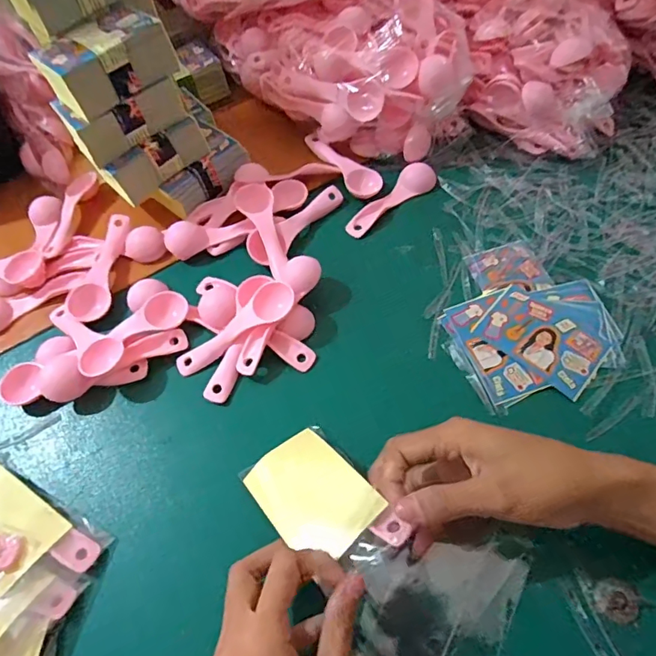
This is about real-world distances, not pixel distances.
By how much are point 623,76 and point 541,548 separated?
0.435 metres

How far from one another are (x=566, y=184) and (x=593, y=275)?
111 mm

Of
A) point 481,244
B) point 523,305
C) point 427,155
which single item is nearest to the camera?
point 523,305

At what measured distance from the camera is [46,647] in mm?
292

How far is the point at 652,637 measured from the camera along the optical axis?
0.271 metres

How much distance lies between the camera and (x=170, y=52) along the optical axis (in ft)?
1.276

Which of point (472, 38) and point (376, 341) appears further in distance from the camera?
point (472, 38)

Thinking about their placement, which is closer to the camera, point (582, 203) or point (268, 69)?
point (582, 203)

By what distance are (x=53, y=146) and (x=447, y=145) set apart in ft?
1.338

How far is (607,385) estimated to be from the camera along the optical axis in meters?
0.358

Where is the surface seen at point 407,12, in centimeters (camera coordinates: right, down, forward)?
(7.8, -31.0, 46.3)

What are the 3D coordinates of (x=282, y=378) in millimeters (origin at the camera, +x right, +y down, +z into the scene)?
(-37, 41, 381)

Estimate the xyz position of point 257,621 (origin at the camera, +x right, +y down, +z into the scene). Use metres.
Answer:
(-0.034, 0.140, 0.226)

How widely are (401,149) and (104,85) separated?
0.275 meters

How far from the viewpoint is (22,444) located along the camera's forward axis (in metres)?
0.366

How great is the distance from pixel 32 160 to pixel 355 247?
34.8cm

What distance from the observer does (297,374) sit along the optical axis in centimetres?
38.3

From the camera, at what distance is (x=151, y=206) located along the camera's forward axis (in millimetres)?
485

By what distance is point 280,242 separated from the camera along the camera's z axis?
0.435 metres

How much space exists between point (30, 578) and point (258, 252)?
0.293 metres

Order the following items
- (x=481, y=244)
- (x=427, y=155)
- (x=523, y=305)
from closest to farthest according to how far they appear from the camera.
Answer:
(x=523, y=305) → (x=481, y=244) → (x=427, y=155)

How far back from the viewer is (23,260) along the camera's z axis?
1.440 feet
